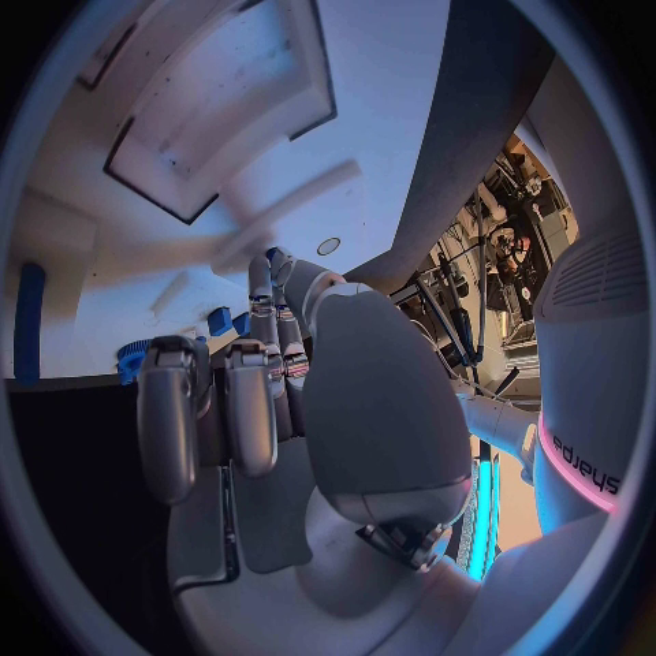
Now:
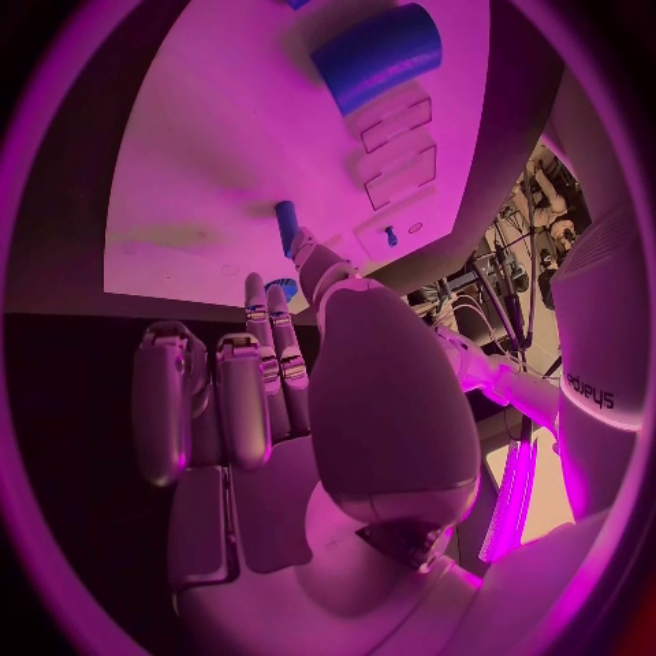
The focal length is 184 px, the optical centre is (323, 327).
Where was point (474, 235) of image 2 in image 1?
[420, 252]
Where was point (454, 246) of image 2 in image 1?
[396, 263]
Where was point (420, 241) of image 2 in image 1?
[344, 263]
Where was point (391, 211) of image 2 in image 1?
[266, 218]
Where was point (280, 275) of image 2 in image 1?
[131, 338]
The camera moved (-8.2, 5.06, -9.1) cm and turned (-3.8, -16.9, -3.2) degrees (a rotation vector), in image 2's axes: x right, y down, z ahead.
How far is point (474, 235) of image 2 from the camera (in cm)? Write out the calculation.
Match in image 1: (420, 252)
Lens distortion: too large to triangulate
Estimated depth ≈ 33.3 cm
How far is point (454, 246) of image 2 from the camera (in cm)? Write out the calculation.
Match in image 1: (396, 263)
Lens distortion: too large to triangulate
Estimated depth ≈ 36.8 cm
